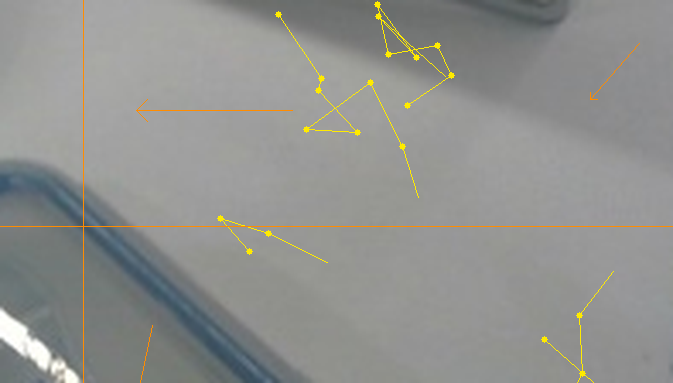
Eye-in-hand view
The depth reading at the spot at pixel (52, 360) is 17.0 cm.
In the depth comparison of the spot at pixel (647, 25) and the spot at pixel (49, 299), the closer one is the spot at pixel (49, 299).
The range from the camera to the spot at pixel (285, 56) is 23.6 cm.
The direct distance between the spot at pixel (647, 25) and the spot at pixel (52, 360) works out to 20.3 cm.
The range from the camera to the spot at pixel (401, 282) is 18.7 cm.
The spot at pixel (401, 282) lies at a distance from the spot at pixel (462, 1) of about 11.1 cm.
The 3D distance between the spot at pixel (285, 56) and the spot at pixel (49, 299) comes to 10.6 cm.
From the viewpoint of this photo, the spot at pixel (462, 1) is 25.3 cm away.
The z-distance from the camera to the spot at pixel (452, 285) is 18.7 cm.
